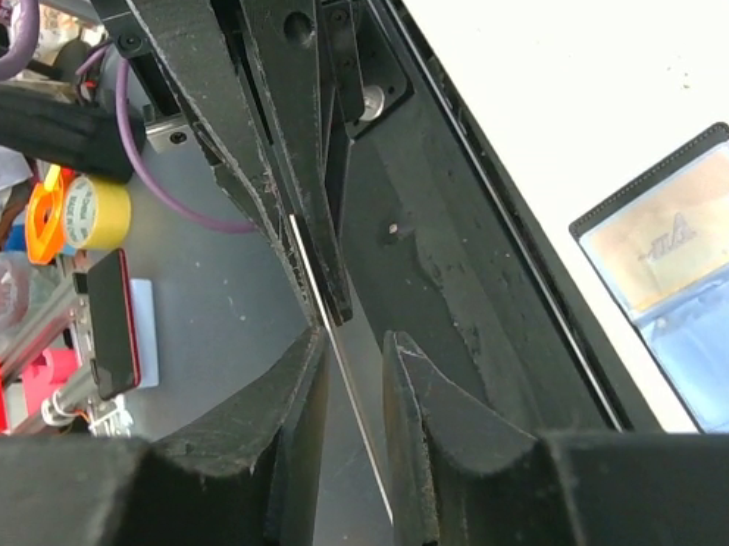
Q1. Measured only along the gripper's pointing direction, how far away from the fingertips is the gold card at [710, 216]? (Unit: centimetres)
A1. 14.4cm

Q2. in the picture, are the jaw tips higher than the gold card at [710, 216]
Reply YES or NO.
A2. NO

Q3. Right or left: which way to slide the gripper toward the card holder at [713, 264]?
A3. right

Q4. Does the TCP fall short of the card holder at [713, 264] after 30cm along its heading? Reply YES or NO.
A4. NO

